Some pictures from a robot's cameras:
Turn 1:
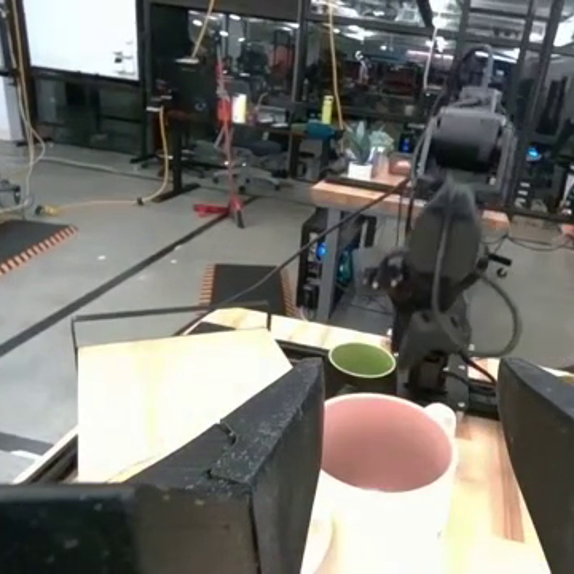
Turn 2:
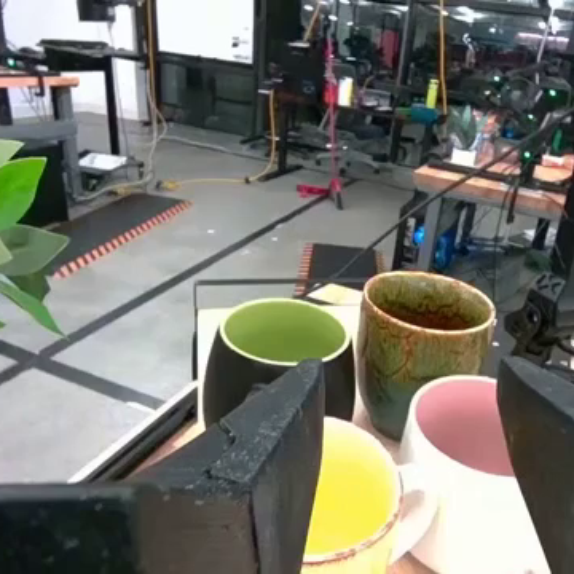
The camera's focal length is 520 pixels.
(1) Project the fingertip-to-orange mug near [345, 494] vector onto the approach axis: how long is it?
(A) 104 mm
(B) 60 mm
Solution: A
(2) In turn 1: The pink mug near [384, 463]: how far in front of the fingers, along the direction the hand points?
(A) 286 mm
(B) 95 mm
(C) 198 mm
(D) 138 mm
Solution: C
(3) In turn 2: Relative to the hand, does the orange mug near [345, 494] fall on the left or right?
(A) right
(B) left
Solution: B
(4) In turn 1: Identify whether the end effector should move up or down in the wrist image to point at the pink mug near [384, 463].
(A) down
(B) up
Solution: A
